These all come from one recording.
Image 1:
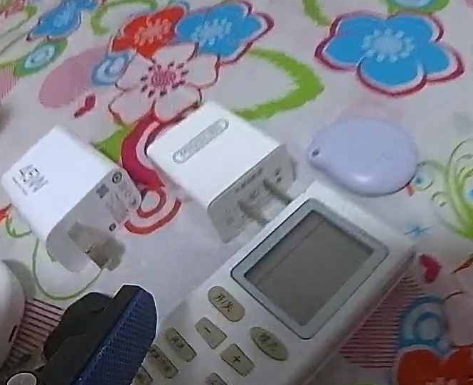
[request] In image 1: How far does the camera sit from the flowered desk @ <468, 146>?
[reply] 16.9 cm
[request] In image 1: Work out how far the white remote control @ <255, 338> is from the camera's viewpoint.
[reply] 12.3 cm
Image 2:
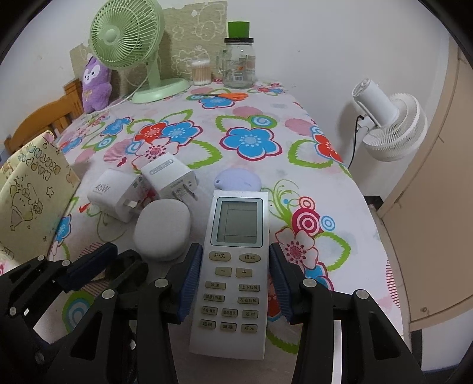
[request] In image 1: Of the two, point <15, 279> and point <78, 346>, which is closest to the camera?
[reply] point <78, 346>
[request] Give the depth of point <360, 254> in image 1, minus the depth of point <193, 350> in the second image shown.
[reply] 5.3 cm
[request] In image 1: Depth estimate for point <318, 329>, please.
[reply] 12.1 cm
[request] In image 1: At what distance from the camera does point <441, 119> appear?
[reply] 18.2 cm
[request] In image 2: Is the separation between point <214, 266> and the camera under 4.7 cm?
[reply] no
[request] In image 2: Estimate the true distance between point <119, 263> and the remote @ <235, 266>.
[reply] 9.5 cm
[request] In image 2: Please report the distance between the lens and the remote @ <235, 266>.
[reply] 10.8 cm
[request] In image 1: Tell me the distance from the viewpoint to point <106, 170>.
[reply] 17.3 cm
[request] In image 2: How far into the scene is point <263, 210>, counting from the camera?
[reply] 13.1 cm
